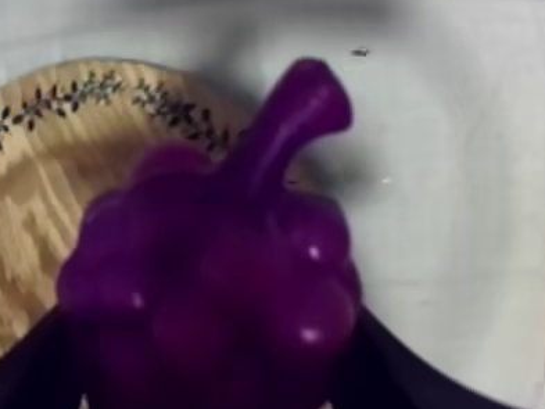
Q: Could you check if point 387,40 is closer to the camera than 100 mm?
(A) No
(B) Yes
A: A
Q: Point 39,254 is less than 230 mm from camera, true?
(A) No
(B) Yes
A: A
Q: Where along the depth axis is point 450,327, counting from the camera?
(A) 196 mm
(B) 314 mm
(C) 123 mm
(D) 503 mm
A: B
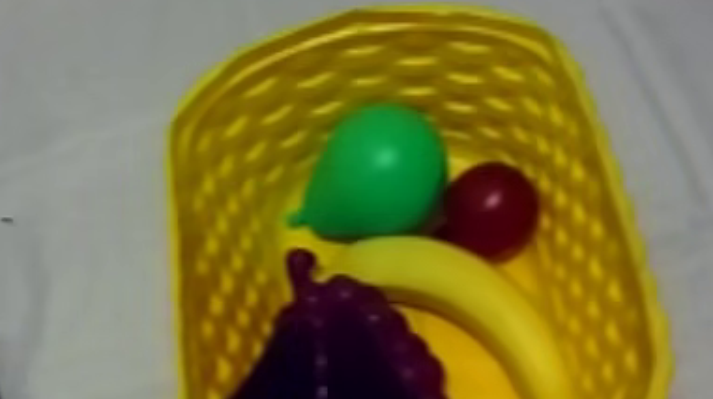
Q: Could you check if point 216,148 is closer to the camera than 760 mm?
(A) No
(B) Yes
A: B
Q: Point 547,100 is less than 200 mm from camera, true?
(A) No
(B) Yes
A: A
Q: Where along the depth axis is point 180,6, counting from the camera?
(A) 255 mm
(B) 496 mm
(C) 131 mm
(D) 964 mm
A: B
